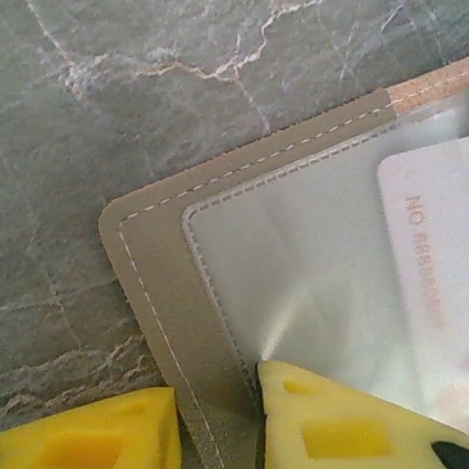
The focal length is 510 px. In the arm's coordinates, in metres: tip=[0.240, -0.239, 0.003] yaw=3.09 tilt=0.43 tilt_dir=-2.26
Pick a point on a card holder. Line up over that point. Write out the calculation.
Card holder: pixel (241, 255)
Where the gripper would land: (211, 388)
Error right in the picture ≈ 0.005 m
Error up in the picture ≈ 0.025 m
Picture right, in the arm's axes = (cos(yaw), sin(yaw)) = (cos(3.09), sin(3.09)) = (-0.999, 0.052)
Picture up, in the arm's axes = (-sin(yaw), cos(yaw)) = (-0.052, -0.999)
Move = error right * picture right + error up * picture up = 0.005 * (-0.999, 0.052) + 0.025 * (-0.052, -0.999) = (-0.006, -0.025) m
New position = tip + move = (0.240, -0.239) + (-0.006, -0.025) = (0.234, -0.264) m
Length of the move = sqrt((-0.006)^2 + (-0.025)^2) = 0.026 m
Lined up already (within 0.02 m)? 0.026 >= 0.02, so no
